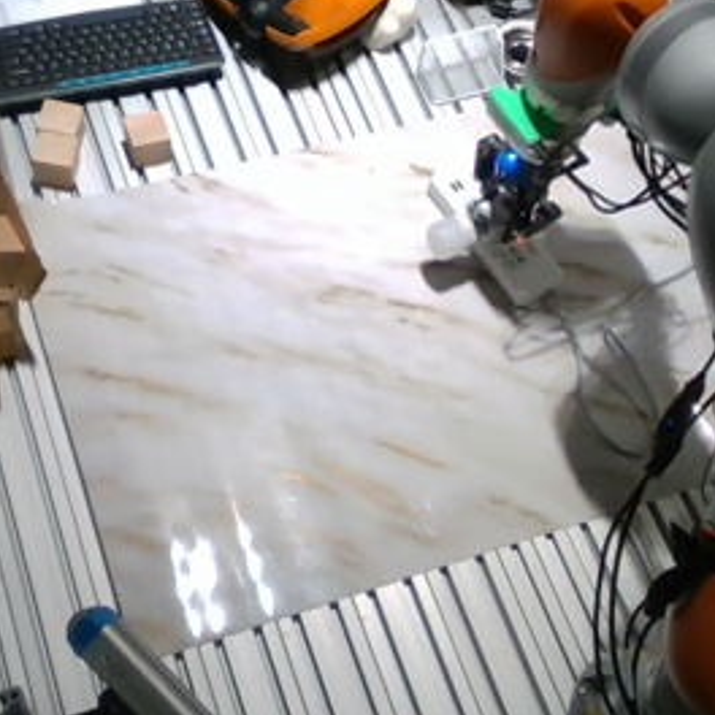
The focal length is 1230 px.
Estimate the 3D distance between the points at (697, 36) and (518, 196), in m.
0.45
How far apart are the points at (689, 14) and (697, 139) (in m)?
0.11
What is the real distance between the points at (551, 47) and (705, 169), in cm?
38.5
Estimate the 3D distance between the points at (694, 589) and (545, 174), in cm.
59.8
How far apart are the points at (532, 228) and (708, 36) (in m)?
0.47
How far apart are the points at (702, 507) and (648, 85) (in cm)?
36.1
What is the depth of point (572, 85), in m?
1.26
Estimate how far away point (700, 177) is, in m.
0.91
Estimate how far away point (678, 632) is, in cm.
98.5
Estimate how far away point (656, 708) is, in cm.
101.7
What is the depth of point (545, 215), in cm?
144.7
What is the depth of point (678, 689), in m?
0.98
